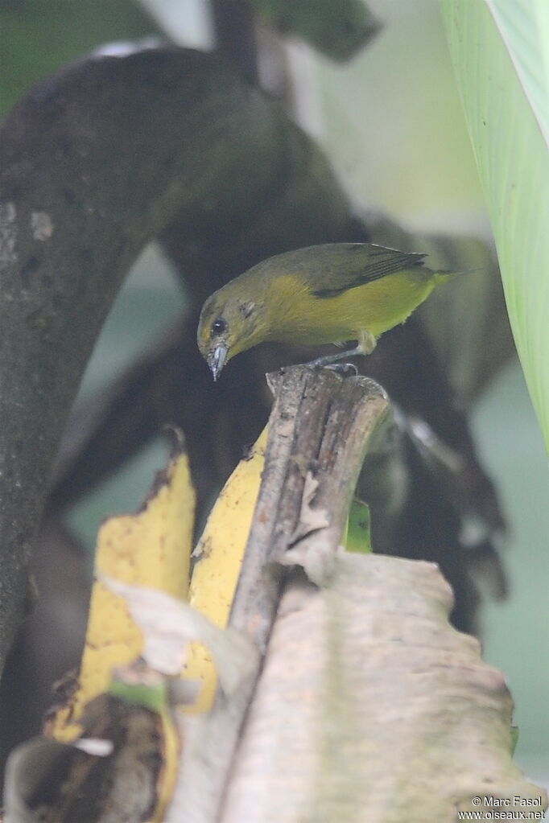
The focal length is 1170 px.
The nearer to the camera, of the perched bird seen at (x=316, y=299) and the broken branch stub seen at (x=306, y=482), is the broken branch stub.
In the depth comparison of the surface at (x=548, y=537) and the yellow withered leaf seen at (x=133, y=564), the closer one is the yellow withered leaf seen at (x=133, y=564).
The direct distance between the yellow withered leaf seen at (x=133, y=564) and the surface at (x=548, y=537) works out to 10.9 in.
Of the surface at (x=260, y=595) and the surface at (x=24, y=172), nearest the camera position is the surface at (x=260, y=595).
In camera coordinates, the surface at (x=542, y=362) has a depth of 12.5 in.
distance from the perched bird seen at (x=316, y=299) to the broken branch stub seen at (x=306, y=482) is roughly 6.5 in
